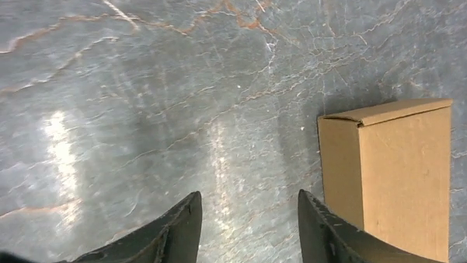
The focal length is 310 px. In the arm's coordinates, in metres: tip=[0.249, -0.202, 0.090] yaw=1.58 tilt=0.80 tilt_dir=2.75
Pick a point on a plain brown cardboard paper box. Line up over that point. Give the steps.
Plain brown cardboard paper box: at (385, 152)
Where the gripper would land: (208, 172)
Error right in the picture ≈ 0.117 m
Error up in the picture ≈ 0.015 m
Picture right, in the arm's axes = (cos(yaw), sin(yaw)) = (cos(1.58), sin(1.58)) = (-0.009, 1.000)
Picture up, in the arm's axes = (-sin(yaw), cos(yaw)) = (-1.000, -0.009)
Move = error right × picture right + error up × picture up = 0.117 × (-0.009, 1.000) + 0.015 × (-1.000, -0.009) = (-0.016, 0.117) m
New position = tip + move = (0.249, -0.202) + (-0.016, 0.117) = (0.233, -0.085) m
Length of the move = √((-0.016)² + 0.117²) = 0.118 m
Already lined up (within 0.02 m)? 0.118 ≥ 0.02, so no
